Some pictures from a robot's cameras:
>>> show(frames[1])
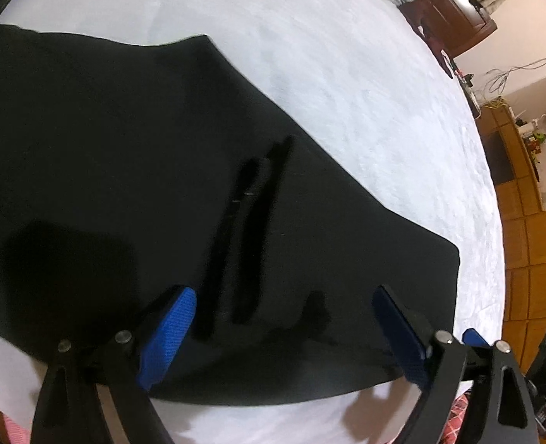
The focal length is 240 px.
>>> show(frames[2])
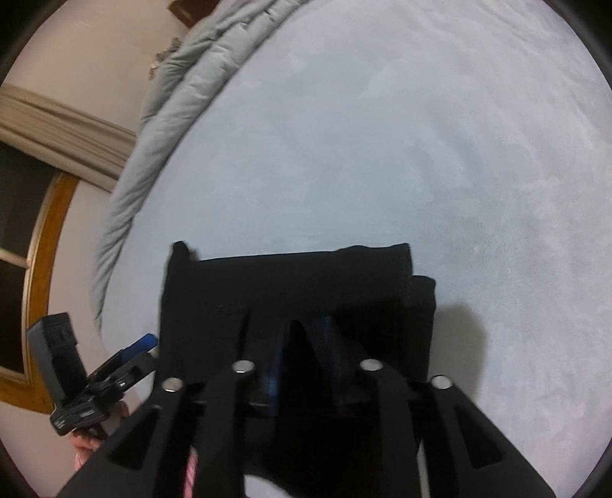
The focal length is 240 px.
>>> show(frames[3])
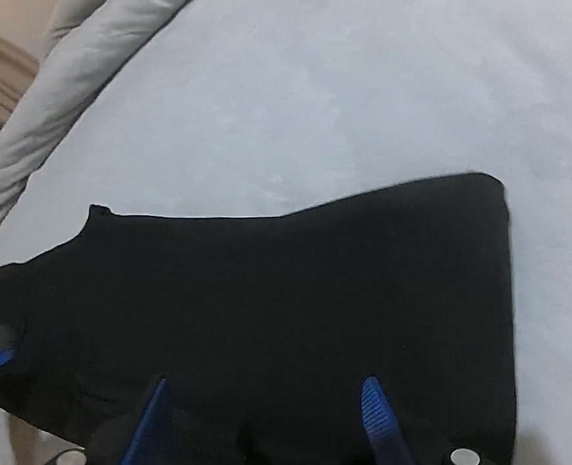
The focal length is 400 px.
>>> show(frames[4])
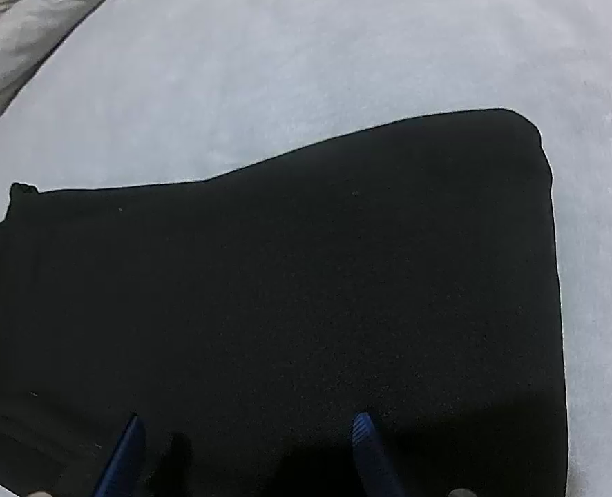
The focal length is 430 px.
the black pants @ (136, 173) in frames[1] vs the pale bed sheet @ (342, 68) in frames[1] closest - the black pants
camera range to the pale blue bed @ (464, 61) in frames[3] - 25.4 centimeters
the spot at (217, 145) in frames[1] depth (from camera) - 14.8 centimeters
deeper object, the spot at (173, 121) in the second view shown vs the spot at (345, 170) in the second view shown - the spot at (173, 121) in the second view shown
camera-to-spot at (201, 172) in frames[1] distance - 14.0 centimeters
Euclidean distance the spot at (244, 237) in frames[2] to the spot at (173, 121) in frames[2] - 54.0 centimeters
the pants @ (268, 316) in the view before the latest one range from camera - 21.3 centimeters
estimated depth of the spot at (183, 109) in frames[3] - 44.6 centimeters
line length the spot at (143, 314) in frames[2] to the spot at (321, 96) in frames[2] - 50.1 centimeters
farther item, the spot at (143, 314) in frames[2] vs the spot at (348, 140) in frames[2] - the spot at (143, 314) in frames[2]
